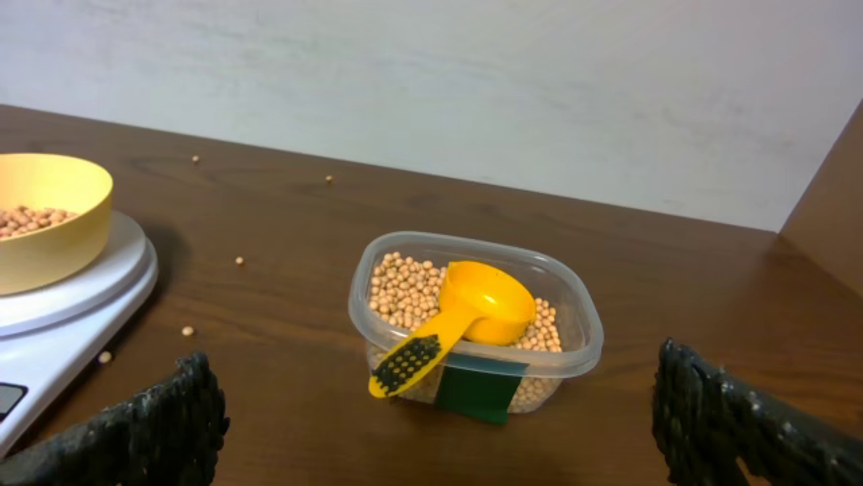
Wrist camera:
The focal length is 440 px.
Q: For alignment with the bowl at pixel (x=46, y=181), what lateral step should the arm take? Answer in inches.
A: Probably 10.8 inches to the left.
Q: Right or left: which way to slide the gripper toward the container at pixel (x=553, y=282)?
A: The container at pixel (x=553, y=282)? right.
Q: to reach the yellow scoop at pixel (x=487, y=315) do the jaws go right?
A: Yes
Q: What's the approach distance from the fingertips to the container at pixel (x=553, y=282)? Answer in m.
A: 0.213 metres from the fingertips.
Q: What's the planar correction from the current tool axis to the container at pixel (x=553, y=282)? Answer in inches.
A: In gripper coordinates, pointing the fingers straight at the container at pixel (x=553, y=282) calls for a shift of 3.6 inches to the right and 3.7 inches down.
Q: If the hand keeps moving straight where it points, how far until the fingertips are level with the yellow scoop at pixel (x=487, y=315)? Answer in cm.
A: The yellow scoop at pixel (x=487, y=315): 15.0 centimetres.
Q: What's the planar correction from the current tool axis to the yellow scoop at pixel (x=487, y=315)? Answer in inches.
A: Shift 1.4 inches to the right and 3.1 inches down.
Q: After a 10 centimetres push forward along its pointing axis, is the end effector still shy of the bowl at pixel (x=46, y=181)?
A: Yes
